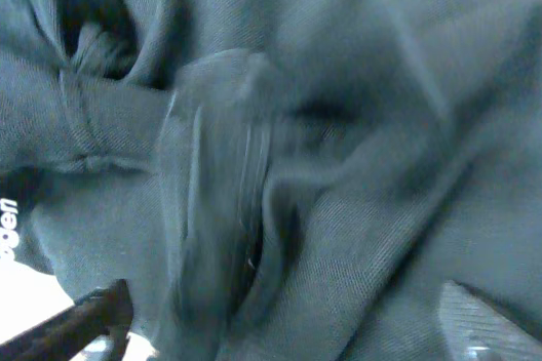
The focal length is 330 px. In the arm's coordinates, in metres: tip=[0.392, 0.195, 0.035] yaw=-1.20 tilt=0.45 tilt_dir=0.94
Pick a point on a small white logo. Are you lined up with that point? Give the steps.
Small white logo: at (7, 236)
Going straight down, the gripper lands at: (303, 281)
Offset right in the image ≈ -0.149 m
Offset up in the image ≈ 0.001 m
Image right, in the arm's axes = (cos(yaw), sin(yaw)) = (cos(-1.20), sin(-1.20)) = (0.362, -0.932)
Image up, in the arm's axes = (-sin(yaw), cos(yaw)) = (0.932, 0.362)
Move = offset right × image right + offset up × image up = -0.149 × (0.362, -0.932) + 0.001 × (0.932, 0.362) = (-0.053, 0.139) m
Target = tip + move = (0.392, 0.195) + (-0.053, 0.139) = (0.339, 0.334) m
Distance to move = √((-0.053)² + 0.139²) = 0.149 m
Lined up (within 0.02 m)? 0.149 ≥ 0.02, so no
